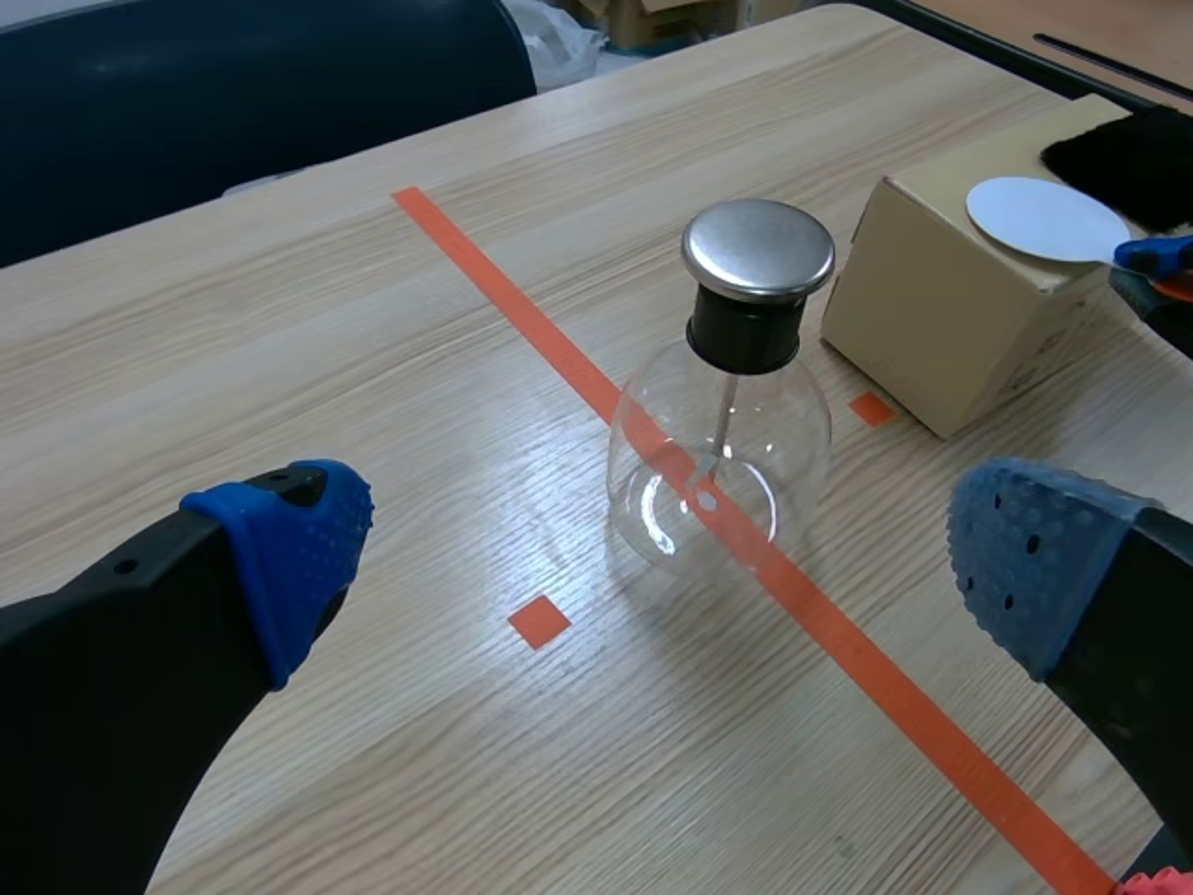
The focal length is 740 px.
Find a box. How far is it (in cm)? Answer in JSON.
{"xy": [932, 317], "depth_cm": 35.6}
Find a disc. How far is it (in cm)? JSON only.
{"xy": [1048, 213], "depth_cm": 33.2}
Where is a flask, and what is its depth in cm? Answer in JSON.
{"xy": [718, 450], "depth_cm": 27.8}
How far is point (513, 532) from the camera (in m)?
0.34
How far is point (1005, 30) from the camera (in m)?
0.68
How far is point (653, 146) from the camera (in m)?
0.54
